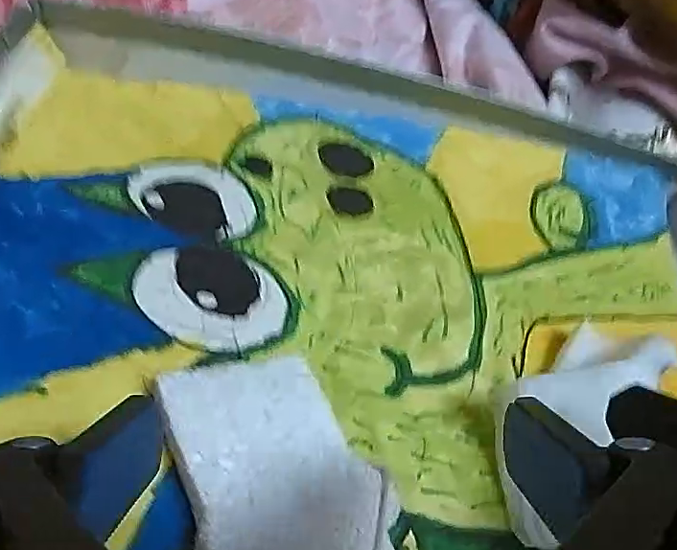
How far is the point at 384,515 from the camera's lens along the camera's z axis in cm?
20.3

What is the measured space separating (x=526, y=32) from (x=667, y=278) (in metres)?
0.180

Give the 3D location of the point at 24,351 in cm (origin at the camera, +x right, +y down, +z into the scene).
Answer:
(-9.8, 2.5, 21.0)

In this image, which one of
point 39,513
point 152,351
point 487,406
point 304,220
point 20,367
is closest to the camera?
point 39,513

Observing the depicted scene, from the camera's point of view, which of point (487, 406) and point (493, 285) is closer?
point (487, 406)

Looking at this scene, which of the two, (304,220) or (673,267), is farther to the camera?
(673,267)

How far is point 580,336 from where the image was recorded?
0.294m

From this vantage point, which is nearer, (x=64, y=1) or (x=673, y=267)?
(x=64, y=1)

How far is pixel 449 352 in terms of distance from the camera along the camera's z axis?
26.8 cm

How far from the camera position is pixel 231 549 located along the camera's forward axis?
7.15 inches

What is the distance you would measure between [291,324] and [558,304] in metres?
0.122

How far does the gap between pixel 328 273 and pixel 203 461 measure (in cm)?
9.8

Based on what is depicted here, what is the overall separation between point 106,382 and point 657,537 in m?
0.179

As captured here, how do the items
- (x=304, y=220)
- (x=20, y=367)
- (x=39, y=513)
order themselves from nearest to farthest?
(x=39, y=513)
(x=20, y=367)
(x=304, y=220)

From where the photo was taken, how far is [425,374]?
258mm

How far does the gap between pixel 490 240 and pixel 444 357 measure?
72 mm

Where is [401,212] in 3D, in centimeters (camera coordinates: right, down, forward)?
(2.7, -2.7, 30.5)

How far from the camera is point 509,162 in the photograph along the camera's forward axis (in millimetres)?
338

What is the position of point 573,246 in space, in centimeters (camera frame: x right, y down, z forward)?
(11.2, -1.3, 32.8)

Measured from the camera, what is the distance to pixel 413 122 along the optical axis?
331 mm

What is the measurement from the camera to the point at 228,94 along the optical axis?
0.311 metres

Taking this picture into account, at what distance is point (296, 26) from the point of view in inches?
14.26

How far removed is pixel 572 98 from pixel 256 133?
20.5 cm
